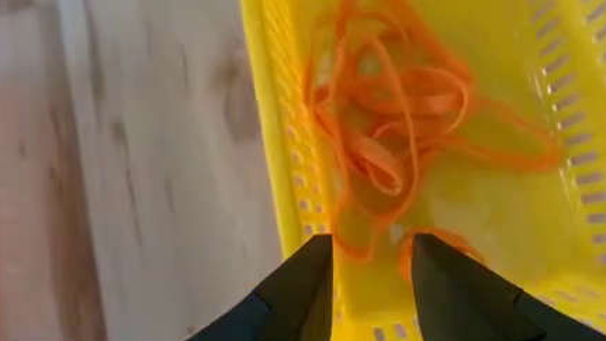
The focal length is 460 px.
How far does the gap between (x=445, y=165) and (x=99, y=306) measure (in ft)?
0.45

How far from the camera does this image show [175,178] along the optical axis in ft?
0.57

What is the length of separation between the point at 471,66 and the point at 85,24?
0.501 ft

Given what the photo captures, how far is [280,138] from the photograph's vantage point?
115 mm

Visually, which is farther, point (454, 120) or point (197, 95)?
point (197, 95)

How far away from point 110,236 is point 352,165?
0.09 meters

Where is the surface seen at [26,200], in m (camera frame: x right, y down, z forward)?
(-0.104, 0.011, 0.178)

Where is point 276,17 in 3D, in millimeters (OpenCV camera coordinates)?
(-8, -46, 138)

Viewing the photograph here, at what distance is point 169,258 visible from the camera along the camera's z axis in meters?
0.17

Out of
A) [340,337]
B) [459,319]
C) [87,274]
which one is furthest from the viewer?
[87,274]

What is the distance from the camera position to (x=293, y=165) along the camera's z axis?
11.8cm

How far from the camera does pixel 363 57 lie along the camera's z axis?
0.17 meters

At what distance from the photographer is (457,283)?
2.96 inches

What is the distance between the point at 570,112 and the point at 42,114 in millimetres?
199

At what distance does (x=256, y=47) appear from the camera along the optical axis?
11.9 cm

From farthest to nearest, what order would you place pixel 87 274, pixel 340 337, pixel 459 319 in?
pixel 87 274, pixel 340 337, pixel 459 319

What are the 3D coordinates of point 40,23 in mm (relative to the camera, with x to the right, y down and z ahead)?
(-105, -59, 189)

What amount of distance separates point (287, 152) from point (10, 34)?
14.3cm

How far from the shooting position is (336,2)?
0.17 m

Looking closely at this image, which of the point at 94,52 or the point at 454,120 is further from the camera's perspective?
the point at 94,52

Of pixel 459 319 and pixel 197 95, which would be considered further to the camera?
pixel 197 95

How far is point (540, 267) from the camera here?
0.15 meters
